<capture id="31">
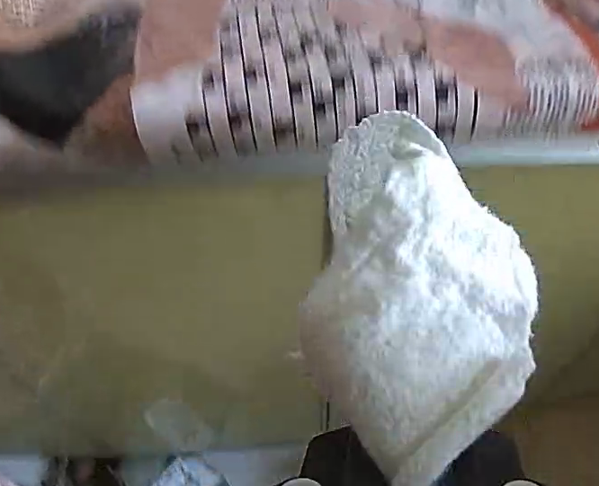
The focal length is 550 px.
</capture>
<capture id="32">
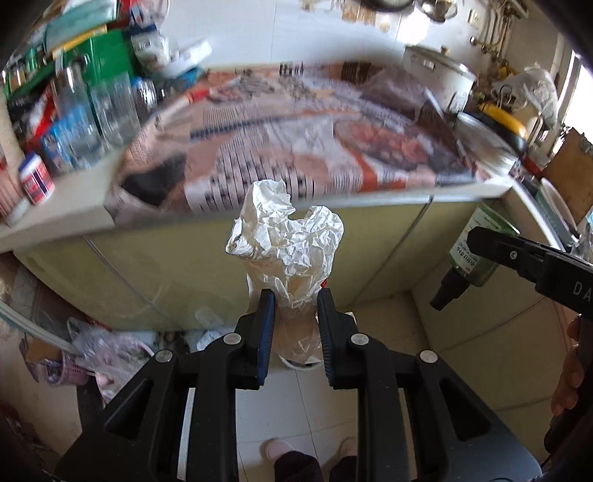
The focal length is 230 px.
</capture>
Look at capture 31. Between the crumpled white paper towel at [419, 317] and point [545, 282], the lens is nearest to the crumpled white paper towel at [419, 317].
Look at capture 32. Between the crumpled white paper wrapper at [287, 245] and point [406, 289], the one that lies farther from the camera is point [406, 289].
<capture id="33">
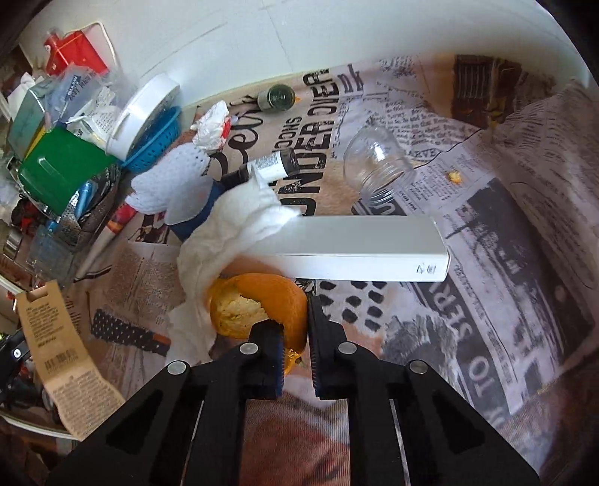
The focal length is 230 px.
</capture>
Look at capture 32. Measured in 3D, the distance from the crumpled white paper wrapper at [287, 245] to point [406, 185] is 27.1 cm.
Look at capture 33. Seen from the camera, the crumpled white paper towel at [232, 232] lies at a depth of 13.3 cm.
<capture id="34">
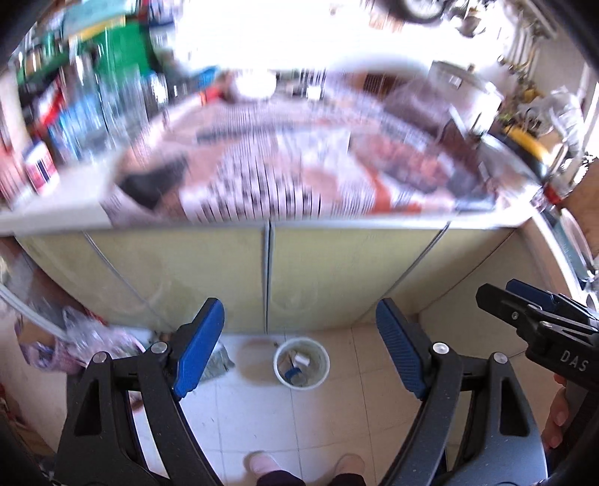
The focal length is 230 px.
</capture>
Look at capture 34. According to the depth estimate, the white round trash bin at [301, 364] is 73.7 cm from the camera.
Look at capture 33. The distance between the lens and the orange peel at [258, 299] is 9.6 cm.
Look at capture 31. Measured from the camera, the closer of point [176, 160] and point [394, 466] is point [394, 466].
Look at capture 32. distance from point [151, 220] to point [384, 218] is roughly 40.0 cm
